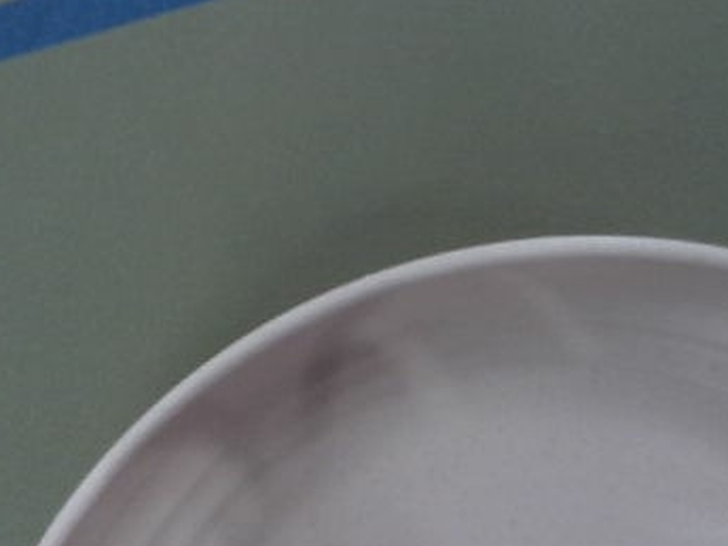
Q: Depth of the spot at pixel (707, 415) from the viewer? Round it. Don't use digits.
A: Seventeen centimetres
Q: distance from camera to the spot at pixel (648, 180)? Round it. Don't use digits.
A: Eighteen centimetres
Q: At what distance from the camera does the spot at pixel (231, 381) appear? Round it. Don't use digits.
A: Fifteen centimetres
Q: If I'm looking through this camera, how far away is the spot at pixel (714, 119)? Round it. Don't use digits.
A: Eighteen centimetres
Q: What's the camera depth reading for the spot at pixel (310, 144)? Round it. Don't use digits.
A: Eighteen centimetres
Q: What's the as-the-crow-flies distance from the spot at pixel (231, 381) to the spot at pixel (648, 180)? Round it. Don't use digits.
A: Eight centimetres
